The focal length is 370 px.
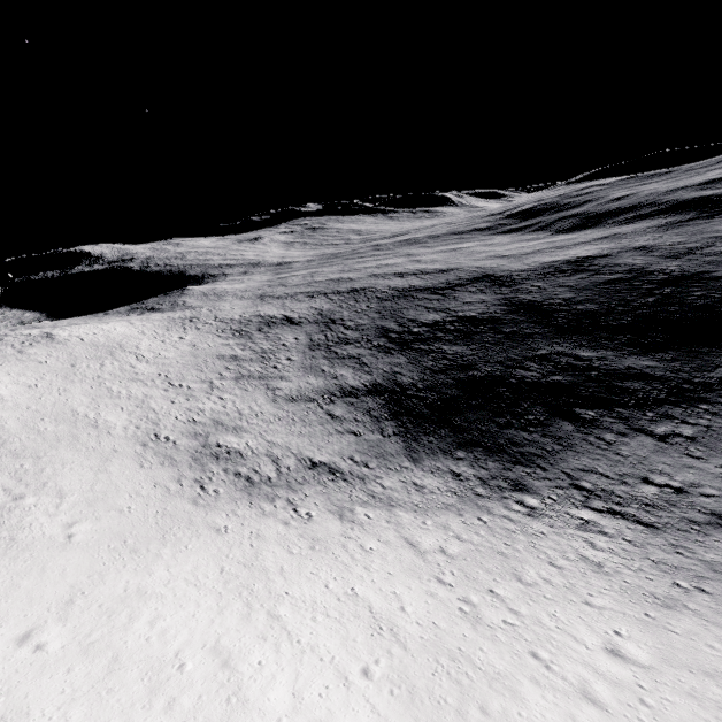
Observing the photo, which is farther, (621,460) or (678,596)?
(621,460)

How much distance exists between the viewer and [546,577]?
832 inches

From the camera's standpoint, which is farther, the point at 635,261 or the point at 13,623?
the point at 635,261

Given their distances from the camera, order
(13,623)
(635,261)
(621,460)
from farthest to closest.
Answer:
(635,261) > (621,460) > (13,623)

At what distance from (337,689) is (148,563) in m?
13.9

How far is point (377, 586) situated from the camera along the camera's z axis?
2081 cm

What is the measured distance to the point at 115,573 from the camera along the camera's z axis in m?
20.7

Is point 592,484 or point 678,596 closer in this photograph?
point 678,596

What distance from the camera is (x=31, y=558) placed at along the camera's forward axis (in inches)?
819

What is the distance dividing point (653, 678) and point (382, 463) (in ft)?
73.9

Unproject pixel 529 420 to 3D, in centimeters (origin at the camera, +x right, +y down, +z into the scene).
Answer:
(1675, 593, 3666)

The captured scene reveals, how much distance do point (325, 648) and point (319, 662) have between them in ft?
2.66

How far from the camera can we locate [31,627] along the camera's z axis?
16571mm

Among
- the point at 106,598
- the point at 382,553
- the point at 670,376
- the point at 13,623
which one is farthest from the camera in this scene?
the point at 670,376

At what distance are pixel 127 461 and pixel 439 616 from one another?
1075 inches

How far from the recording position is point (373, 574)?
71.9 ft

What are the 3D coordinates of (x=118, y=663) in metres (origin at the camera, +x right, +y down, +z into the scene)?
(-9.90, 12.41, 15.05)

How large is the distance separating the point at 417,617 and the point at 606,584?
10.8 metres

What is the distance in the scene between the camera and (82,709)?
1302cm

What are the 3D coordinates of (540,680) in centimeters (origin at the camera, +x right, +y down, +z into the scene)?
(726, 1289, 1489)

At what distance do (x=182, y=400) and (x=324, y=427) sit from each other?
16.6 meters

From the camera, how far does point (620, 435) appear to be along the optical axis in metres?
32.1

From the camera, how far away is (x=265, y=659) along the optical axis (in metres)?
15.7
